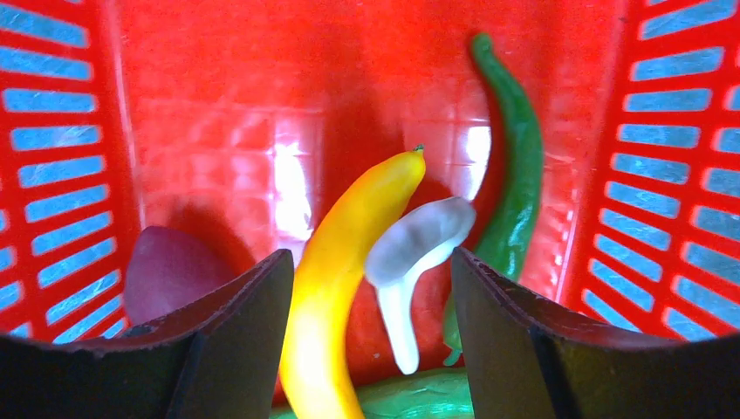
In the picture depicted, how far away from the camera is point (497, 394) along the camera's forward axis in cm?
9.4

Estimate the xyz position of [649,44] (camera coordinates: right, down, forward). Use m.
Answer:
(0.126, -0.076, 0.172)

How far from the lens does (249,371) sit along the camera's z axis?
0.095m

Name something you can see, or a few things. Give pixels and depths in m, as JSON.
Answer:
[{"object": "white mushroom", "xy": [419, 240], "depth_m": 0.163}, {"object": "banana", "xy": [349, 253], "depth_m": 0.165}, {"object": "long green pepper", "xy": [515, 175], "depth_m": 0.186}]

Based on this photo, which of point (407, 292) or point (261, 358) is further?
point (407, 292)

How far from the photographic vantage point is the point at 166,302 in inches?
7.06

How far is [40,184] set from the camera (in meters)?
0.155

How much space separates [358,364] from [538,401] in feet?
0.563

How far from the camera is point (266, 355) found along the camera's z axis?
0.110m

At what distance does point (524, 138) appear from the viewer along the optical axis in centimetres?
18.2

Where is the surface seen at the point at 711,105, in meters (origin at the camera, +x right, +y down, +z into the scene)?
(0.130, -0.041, 0.145)

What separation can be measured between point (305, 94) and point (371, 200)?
6.9cm

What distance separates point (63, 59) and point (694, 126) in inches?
10.42

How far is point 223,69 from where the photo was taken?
187mm

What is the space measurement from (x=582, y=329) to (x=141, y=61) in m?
0.216

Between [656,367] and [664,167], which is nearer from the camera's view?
[656,367]

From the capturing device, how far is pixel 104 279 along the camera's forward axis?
0.194 metres

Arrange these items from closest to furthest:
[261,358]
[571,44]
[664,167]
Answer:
1. [261,358]
2. [664,167]
3. [571,44]
